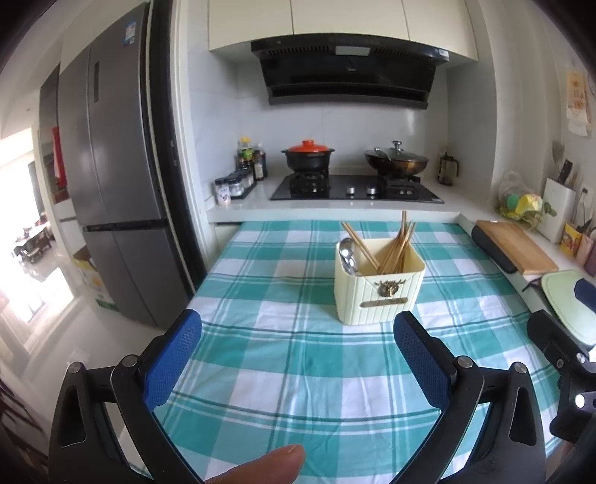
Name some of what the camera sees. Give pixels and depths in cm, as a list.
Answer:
- metal spoon (348, 255): 47.2 cm
- cream ribbed box (378, 289): 38.3 cm
- bench (268, 372): 35.3 cm

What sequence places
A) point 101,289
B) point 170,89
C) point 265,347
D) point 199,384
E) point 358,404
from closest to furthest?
point 358,404
point 199,384
point 265,347
point 170,89
point 101,289

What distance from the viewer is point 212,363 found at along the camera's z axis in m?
0.366

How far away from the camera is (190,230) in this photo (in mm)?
862

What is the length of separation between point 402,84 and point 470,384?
1314 millimetres

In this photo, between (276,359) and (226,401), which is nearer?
(226,401)

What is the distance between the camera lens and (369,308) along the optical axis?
1.346 feet

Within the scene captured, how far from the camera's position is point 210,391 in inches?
12.41

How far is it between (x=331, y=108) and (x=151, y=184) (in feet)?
3.332

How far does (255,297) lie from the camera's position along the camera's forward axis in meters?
0.524

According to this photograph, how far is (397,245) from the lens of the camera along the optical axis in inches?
18.36

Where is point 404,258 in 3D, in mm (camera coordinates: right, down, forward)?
(232, 26, 455)

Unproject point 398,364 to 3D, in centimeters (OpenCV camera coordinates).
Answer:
(18.2, 20.9, 34.1)

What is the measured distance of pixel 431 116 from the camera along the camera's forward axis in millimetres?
1052

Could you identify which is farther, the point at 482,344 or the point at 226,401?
the point at 482,344

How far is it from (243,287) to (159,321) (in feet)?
3.602

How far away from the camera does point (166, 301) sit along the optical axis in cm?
112.3

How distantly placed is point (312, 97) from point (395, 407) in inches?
50.92
